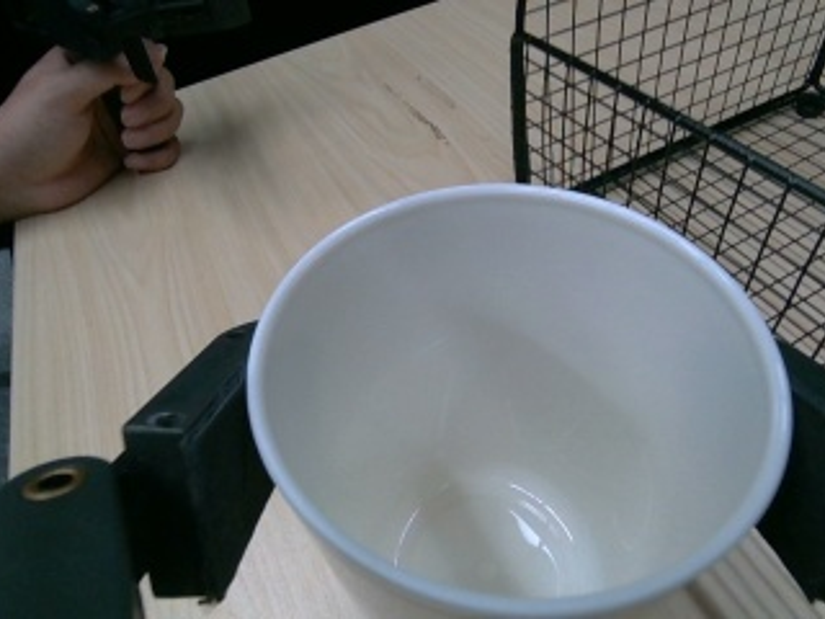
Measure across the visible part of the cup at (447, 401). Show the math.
Real size ~ 6.3 cm
Edges: (248, 401), (790, 401)
Size in the image = 790 - 248 = 542 px
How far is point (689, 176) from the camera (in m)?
0.301
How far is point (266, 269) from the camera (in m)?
0.296
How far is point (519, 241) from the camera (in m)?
0.092
